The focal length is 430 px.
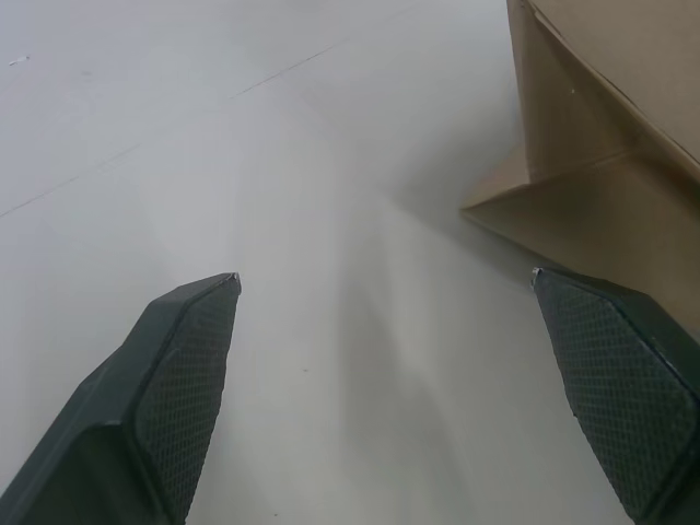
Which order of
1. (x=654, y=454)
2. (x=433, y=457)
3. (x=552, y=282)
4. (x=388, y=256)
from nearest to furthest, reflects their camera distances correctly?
(x=654, y=454), (x=552, y=282), (x=433, y=457), (x=388, y=256)

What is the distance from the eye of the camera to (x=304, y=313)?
0.559ft

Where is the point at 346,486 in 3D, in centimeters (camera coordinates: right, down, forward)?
(-0.1, 6.8, 13.1)

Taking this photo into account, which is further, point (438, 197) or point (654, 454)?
point (438, 197)

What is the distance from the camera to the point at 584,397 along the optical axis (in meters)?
0.08

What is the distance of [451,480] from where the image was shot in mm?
129

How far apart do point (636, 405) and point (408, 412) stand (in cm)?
8.6

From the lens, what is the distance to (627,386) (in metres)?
0.07

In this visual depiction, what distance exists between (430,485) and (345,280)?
81 mm

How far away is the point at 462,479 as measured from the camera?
0.13 meters

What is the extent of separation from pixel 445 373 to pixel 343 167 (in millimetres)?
115

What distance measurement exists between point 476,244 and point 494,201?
0.80 inches

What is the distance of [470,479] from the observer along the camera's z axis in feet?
0.42

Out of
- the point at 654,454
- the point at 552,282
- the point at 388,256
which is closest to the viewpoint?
the point at 654,454

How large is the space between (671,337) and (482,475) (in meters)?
0.08

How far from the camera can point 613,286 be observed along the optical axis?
0.08 metres

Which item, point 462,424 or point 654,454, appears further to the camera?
point 462,424

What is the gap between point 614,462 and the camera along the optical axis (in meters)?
0.07

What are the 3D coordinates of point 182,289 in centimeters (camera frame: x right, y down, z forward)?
(-3.2, 0.5, 8.3)

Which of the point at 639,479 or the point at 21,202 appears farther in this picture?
the point at 21,202

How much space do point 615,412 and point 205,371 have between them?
7.0cm

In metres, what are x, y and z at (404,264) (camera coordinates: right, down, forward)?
(0.022, 0.001, 0.180)

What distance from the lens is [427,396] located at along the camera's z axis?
0.15 meters
